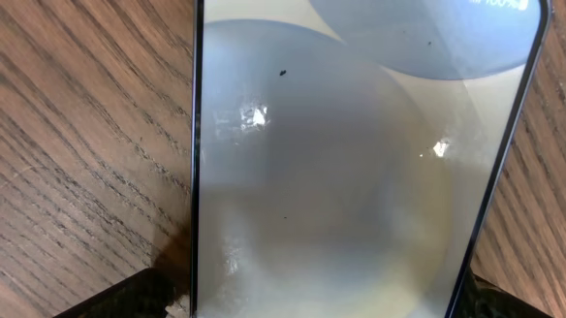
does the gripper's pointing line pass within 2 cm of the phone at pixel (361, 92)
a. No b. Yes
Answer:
a
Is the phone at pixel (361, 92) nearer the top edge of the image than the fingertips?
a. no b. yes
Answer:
b
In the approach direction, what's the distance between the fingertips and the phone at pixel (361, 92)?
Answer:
0.010 m
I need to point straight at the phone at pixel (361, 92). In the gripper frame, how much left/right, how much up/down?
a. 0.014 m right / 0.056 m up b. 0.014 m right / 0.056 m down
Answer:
a
